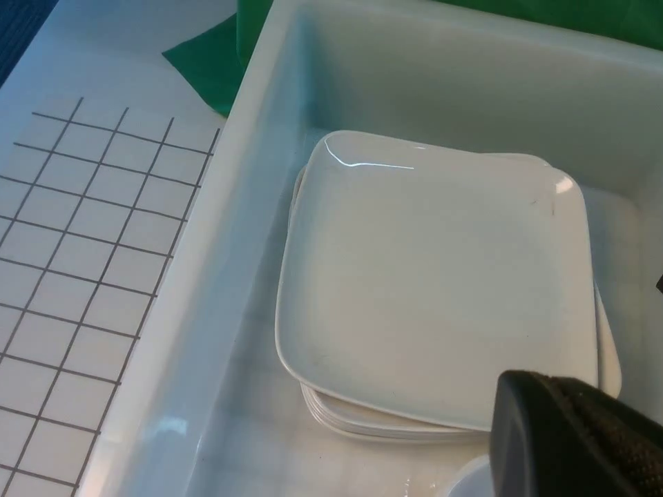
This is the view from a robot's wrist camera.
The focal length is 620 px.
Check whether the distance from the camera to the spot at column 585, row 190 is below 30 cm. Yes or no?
No
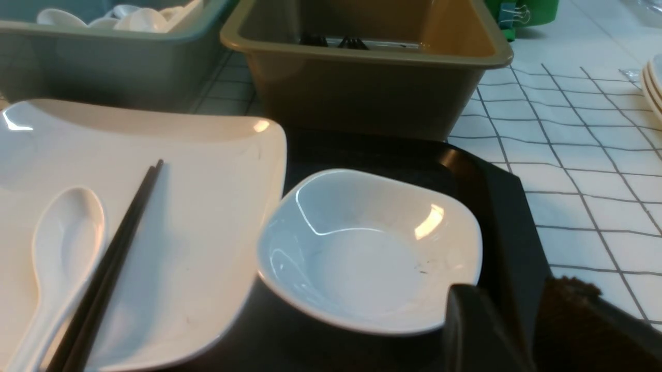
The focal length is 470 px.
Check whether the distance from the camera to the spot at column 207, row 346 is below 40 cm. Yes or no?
Yes
